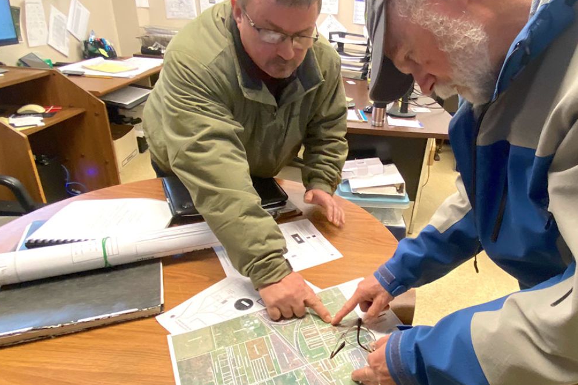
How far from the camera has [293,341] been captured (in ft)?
2.49

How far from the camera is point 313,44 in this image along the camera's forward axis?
1.16 meters

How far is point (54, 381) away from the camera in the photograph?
662 millimetres

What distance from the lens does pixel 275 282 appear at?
2.75 feet

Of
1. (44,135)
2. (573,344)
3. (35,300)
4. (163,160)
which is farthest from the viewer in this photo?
(44,135)

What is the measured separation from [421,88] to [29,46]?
279cm

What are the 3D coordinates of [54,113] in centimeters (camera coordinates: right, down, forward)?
(-125, -42, 218)

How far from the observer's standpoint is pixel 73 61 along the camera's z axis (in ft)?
10.0

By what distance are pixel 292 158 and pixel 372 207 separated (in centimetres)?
76

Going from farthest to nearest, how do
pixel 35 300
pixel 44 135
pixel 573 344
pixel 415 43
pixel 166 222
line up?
pixel 44 135, pixel 166 222, pixel 35 300, pixel 415 43, pixel 573 344

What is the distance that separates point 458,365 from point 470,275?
1771mm

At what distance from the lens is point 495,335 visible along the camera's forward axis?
56cm

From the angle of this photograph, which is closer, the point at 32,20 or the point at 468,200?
the point at 468,200

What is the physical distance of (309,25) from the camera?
3.31 ft

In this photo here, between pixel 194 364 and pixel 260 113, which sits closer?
pixel 194 364

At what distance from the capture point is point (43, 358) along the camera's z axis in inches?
27.8

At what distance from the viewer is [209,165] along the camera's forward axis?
0.93 meters

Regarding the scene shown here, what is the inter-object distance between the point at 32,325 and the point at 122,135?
2387 millimetres

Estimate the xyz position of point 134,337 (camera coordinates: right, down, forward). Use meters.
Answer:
(-0.29, 0.27, 0.75)

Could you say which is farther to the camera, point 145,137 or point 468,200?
point 145,137

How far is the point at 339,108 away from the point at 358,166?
823 mm

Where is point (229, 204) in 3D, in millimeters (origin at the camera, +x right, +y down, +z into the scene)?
(-130, 27, 896)

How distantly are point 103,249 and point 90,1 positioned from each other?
3066 mm
